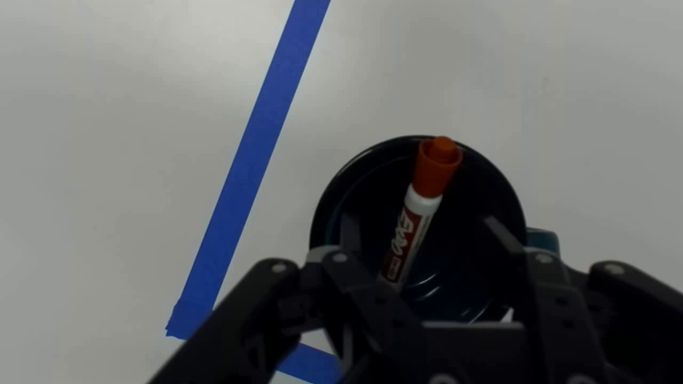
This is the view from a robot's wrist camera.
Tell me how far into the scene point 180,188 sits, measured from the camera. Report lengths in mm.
274 mm
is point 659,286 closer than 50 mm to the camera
no
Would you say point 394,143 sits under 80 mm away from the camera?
no
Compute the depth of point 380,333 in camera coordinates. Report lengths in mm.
84 mm
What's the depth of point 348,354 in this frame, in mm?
105 mm
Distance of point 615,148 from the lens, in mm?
273 mm
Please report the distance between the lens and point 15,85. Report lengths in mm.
275 mm
